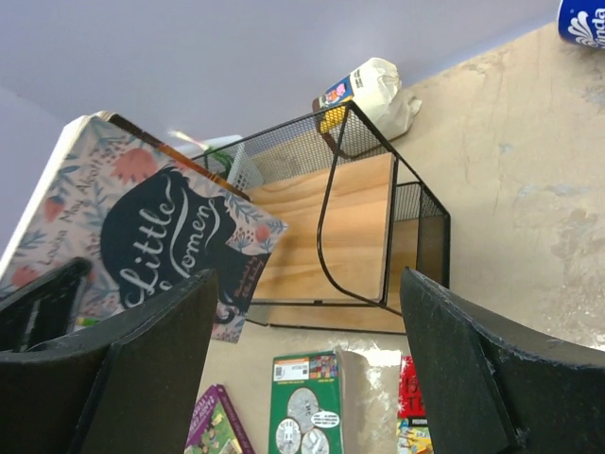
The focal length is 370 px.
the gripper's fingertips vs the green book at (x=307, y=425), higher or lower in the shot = higher
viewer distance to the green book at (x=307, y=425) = 47.7 centimetres
